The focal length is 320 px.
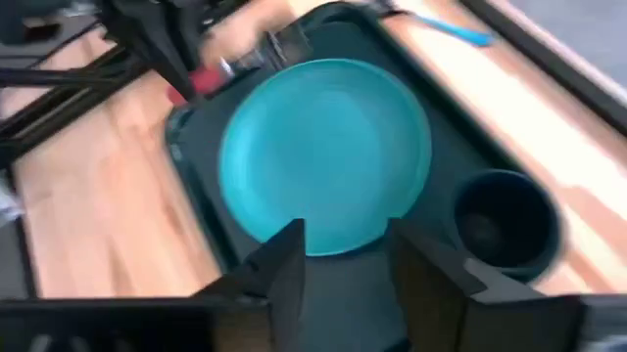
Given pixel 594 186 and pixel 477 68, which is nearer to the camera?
pixel 594 186

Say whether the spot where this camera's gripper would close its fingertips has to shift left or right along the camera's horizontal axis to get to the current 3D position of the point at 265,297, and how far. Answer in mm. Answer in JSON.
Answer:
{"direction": "left", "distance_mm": 20}

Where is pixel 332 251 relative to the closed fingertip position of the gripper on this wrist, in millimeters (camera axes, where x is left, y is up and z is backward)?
(-6, -67, -254)

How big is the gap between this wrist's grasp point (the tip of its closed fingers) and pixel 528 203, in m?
0.265

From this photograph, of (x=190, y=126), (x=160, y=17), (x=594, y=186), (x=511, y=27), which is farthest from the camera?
(x=190, y=126)

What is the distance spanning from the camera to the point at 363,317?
13.54 inches

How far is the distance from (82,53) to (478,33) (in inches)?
26.60

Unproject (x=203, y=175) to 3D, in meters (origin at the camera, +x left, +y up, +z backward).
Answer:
(0.162, 0.002, -0.445)

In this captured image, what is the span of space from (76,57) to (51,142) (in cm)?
17.2

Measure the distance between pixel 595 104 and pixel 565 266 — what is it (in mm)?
189

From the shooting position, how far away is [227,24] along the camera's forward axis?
53.0 centimetres

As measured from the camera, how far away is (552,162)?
0.355 m

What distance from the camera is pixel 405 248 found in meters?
0.087

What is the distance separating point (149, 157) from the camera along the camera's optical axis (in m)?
0.479

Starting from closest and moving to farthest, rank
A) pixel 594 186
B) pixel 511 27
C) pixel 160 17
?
1. pixel 160 17
2. pixel 594 186
3. pixel 511 27

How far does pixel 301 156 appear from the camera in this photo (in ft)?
1.360

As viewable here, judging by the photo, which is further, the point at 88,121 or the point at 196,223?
the point at 88,121

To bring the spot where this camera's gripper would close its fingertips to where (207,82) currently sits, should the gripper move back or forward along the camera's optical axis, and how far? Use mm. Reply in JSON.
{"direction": "forward", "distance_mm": 184}

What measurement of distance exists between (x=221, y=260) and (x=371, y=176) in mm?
212

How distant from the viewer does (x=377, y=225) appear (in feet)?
1.196

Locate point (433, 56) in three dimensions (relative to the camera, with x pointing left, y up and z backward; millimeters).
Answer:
(-156, 165, -429)

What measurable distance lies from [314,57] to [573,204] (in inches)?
14.63

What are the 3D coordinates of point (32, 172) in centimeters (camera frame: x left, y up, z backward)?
(47.5, 0.8, -52.2)

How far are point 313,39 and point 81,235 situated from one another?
0.450 m

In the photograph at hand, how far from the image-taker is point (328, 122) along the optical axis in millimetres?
419

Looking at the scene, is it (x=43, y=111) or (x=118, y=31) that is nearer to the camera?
(x=118, y=31)

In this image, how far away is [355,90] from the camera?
41.6 cm
